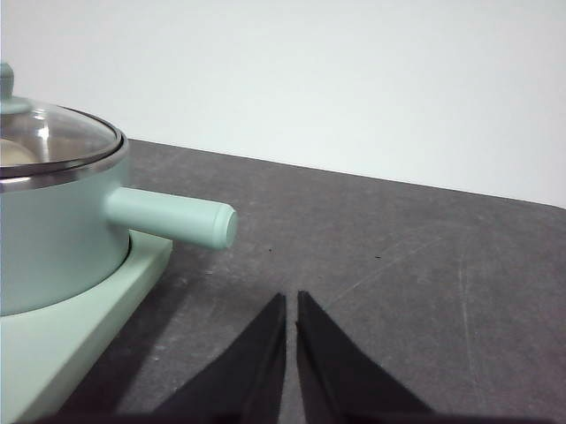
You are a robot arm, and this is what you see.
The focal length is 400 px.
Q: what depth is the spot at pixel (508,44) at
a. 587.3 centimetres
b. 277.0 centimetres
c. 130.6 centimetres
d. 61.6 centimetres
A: d.
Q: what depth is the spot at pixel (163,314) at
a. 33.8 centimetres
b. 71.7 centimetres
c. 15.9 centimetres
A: a.
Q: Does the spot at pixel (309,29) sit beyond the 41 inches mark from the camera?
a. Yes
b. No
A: b.
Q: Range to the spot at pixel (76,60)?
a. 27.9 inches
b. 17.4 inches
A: a.
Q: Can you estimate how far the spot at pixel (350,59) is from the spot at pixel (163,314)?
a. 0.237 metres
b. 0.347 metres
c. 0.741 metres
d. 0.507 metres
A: d.
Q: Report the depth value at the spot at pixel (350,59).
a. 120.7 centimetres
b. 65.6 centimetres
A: b.
